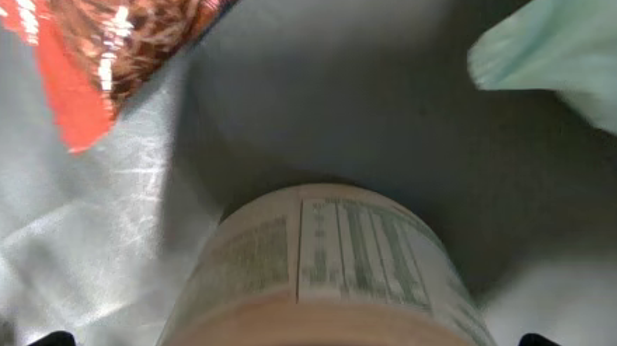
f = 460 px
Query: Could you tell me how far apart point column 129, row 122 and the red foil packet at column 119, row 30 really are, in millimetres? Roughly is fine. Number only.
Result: 29
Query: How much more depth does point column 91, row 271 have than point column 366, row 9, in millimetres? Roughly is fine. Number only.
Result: 25
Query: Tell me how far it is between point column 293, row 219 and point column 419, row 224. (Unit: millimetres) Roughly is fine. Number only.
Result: 33
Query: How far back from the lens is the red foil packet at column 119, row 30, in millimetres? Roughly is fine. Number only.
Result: 83
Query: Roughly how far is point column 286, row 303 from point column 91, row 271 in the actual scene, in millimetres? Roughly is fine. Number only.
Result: 80
